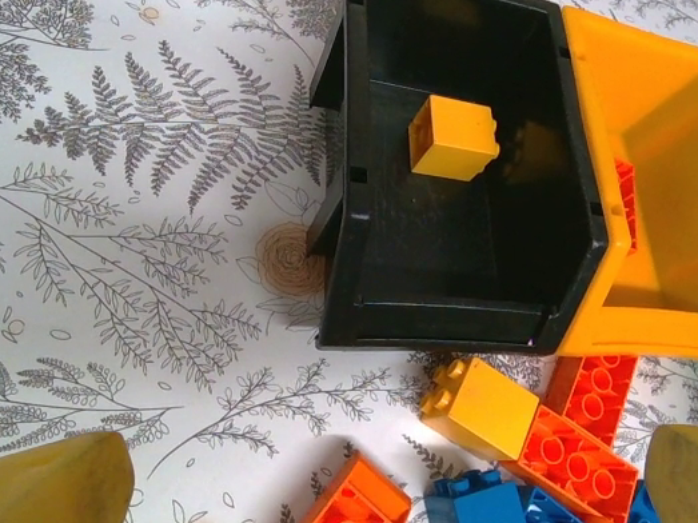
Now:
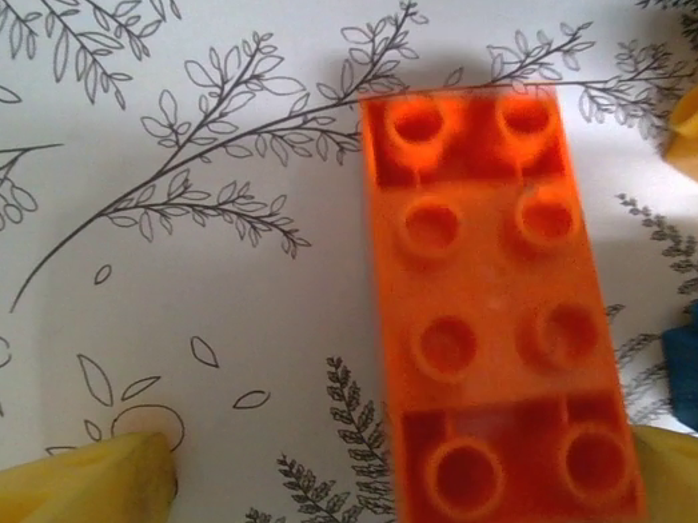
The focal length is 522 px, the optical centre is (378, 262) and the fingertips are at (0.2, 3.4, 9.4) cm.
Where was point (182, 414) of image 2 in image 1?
out of view
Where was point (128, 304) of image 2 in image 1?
[199, 477]
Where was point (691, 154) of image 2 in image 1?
[429, 417]
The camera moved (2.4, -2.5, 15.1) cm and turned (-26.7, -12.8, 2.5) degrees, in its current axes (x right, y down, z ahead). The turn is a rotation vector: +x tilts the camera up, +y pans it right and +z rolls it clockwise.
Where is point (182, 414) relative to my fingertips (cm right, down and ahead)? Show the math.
In image 1: out of view, so can't triangulate
Depth ≈ 9.4 cm
Right of the camera = (x - centre x) · depth / focal length = (182 - 378) · 9.4 / 522 = -3.5 cm
Down from the camera = (y - centre y) · depth / focal length = (414 - 262) · 9.4 / 522 = 2.7 cm
Offset = (right, down, depth) - fingertips = (-3.5, 2.7, 9.4) - (0.2, 3.4, 9.4) = (-3.7, -0.7, 0.0) cm
Between the fingers? maybe
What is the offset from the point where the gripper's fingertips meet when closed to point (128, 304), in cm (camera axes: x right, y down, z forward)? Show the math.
In image 1: (199, 477)
Lens distortion: small
Corrected for the turn = (199, 477) rotated by (26.7, 12.8, -2.5) degrees = (335, 222)
Disparity in x = 335 - 128 = 207 px
Pixels from centre = 335 - 378 = -43 px
Depth = (focal length · move right - pixels from centre · move ahead) / disparity = (522 · 2.4 - (-43) · 15.1) / 207 = (1252.8 - (-649.3)) / 207 = 1902.1 / 207 = 9.2 cm
Right of the camera = (x - centre x) · depth / focal length = (128 - 378) · 9.2 / 522 = -4.4 cm
Down from the camera = (y - centre y) · depth / focal length = (304 - 262) · 9.2 / 522 = 0.7 cm
Offset = (right, down, depth) - fingertips = (-4.4, 0.7, 9.2) - (0.2, 3.4, 9.4) = (-4.6, -2.7, -0.2) cm
Between the fingers? no
